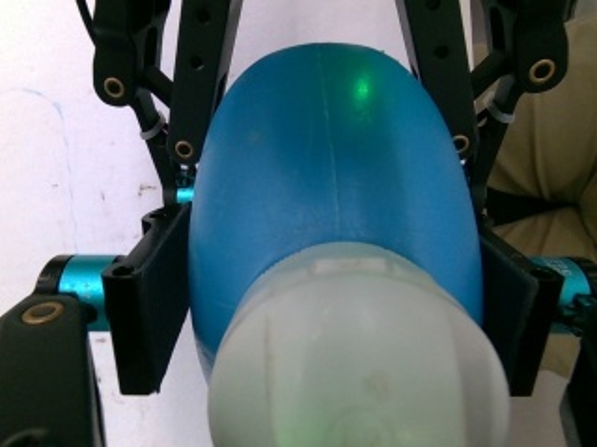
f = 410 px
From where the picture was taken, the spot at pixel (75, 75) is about 294 millimeters away.
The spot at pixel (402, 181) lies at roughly 81 millimeters from the camera.
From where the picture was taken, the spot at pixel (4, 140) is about 299 millimeters away.
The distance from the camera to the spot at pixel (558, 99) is 398 millimeters.
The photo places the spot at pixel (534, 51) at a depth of 119 millimeters.
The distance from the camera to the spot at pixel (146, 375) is 80 millimeters.
